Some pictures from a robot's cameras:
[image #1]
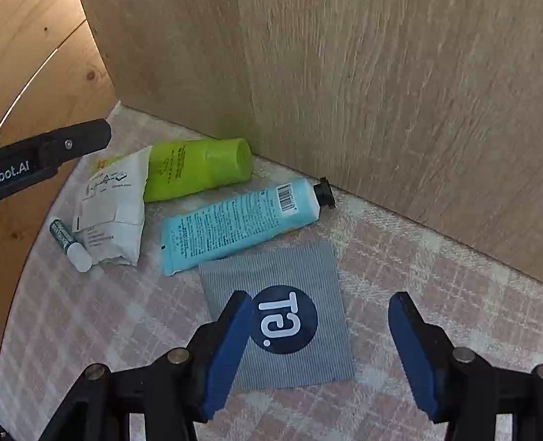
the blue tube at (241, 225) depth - 0.15 metres
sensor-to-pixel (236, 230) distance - 0.15 metres
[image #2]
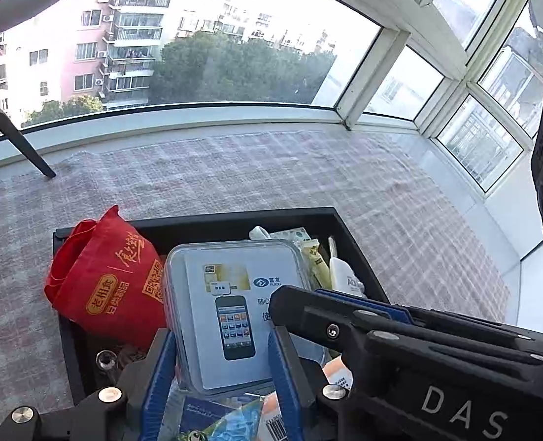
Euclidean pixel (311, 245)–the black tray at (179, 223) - 0.15 metres
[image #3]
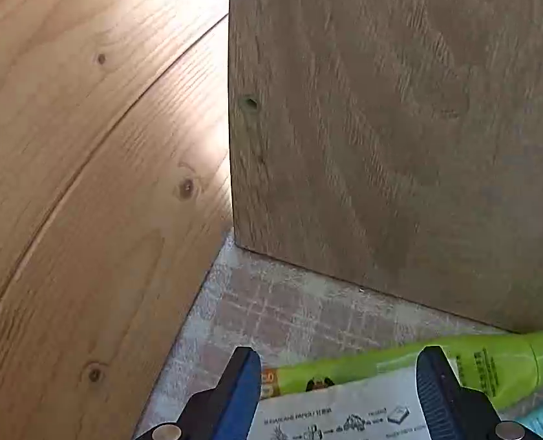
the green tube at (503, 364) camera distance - 0.14 metres
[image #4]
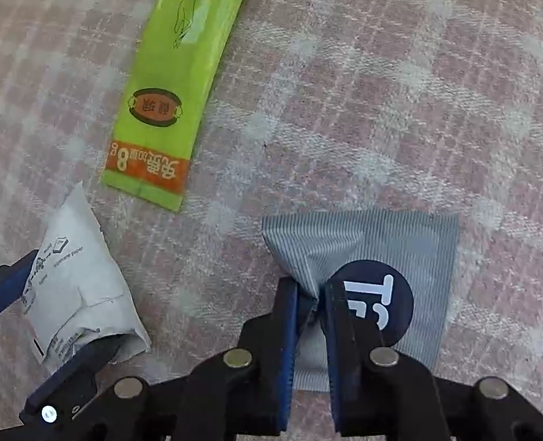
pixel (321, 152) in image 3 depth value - 0.14 metres
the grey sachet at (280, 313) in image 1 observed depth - 0.14 metres
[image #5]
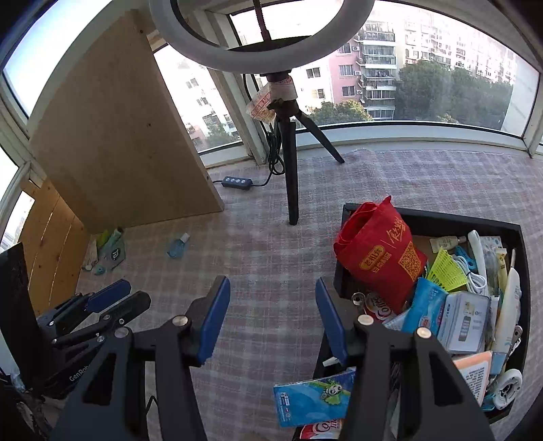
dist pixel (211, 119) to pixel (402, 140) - 0.40 metres
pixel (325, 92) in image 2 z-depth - 0.68 metres
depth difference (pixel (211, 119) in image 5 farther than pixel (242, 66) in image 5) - 0.21 metres
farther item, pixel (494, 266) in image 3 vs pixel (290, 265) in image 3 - Pixel (290, 265) in image 3
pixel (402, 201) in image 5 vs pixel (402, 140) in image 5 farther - Pixel (402, 140) in image 5
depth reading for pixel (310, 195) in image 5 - 0.34 metres
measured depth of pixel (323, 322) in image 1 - 0.13 metres
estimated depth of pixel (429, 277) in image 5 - 0.19 metres
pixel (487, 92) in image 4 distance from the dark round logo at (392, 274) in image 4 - 0.10 metres
